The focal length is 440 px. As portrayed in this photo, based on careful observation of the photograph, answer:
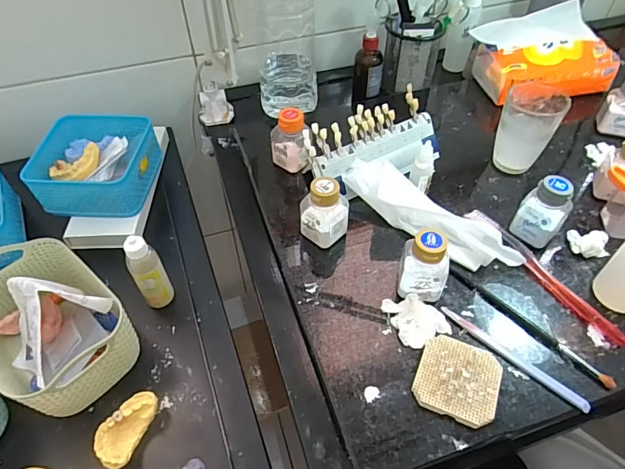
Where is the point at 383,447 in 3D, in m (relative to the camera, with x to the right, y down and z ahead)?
(0.056, 0.168, 0.348)

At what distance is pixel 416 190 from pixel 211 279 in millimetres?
265

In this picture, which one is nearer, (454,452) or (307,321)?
(454,452)

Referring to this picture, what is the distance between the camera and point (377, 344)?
0.404 m

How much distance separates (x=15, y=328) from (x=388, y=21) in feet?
2.030

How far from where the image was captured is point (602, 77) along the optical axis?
2.051 ft

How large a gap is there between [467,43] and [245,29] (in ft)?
1.138

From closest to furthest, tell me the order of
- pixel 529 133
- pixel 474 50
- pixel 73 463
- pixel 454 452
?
pixel 454 452, pixel 73 463, pixel 529 133, pixel 474 50

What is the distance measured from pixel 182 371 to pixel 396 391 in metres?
0.225

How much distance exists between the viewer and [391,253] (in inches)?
18.55

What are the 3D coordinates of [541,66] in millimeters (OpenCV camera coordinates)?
(315, -231, 607)

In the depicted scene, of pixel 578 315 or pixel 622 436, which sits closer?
pixel 578 315

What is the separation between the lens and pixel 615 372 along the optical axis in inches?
15.08

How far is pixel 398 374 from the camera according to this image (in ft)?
1.264

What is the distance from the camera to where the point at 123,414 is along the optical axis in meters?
0.402

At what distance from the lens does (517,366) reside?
38.8cm

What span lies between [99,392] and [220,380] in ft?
0.372

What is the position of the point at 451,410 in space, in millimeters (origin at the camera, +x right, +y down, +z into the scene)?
(112, 142, 356)

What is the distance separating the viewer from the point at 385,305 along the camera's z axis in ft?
1.396

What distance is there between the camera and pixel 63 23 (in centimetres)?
87.9

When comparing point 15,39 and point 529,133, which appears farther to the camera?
point 15,39

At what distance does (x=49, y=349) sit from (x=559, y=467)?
659 mm

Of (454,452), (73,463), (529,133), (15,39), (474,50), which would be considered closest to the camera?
(454,452)
